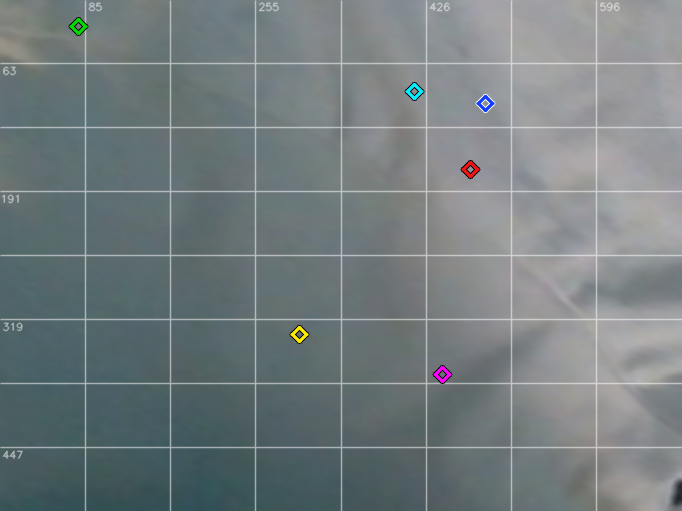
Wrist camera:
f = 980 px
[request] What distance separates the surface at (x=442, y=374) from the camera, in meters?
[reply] 0.232
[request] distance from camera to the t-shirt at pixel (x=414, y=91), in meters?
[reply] 0.205
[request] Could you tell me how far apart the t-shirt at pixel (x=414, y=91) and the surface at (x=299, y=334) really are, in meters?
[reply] 0.056
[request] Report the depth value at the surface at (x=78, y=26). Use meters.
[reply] 0.167
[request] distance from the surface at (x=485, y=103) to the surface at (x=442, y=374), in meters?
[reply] 0.065
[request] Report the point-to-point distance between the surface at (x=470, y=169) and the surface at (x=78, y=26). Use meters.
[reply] 0.089
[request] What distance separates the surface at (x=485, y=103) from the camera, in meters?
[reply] 0.215
